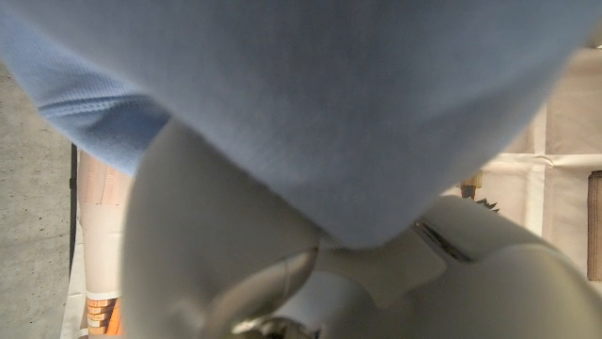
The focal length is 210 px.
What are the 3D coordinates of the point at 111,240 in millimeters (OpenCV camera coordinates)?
(-497, 145, 544)

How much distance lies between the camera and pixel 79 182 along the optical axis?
526 millimetres

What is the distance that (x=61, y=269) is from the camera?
735 millimetres

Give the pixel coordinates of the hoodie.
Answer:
[309, 104]

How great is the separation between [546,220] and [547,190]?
0.047 metres

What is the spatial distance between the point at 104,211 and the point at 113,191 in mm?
50

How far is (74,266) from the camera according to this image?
568mm

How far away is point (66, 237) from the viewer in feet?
2.419

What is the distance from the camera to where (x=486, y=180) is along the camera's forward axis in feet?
1.201

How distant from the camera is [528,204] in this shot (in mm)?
356

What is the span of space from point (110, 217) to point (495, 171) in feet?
2.811

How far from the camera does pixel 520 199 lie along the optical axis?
358 mm

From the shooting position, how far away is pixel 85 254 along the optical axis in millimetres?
546

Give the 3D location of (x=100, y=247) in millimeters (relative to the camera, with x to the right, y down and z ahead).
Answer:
(-524, 160, 541)
